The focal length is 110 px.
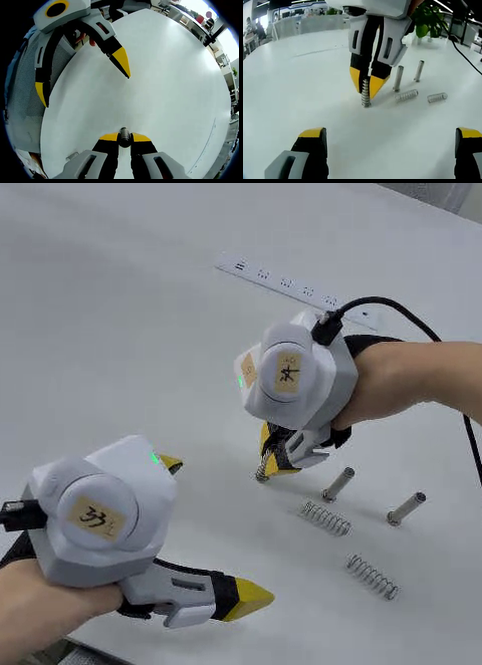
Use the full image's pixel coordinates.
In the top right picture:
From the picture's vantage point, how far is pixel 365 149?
14.1 centimetres

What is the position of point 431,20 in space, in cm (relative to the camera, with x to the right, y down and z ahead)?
(37.2, -39.4, 47.7)

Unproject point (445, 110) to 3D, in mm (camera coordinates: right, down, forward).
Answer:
(165, 49, 186)

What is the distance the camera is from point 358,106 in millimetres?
209

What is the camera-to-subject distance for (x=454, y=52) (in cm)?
62.9

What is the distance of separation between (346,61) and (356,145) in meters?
0.285

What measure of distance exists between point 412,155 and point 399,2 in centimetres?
18.0

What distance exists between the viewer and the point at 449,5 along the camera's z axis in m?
3.099

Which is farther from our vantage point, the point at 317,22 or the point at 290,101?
the point at 317,22

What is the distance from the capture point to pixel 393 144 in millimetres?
146

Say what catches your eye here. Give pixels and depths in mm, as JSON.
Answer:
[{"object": "spring", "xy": [366, 93], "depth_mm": 189}]

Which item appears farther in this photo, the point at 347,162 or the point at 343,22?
the point at 343,22

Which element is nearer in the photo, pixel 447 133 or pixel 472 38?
pixel 447 133

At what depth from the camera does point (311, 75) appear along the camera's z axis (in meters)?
0.294

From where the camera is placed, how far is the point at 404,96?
0.714 feet

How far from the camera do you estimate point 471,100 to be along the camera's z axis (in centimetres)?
20.0

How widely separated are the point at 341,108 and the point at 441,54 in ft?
2.066

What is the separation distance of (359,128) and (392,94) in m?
0.106
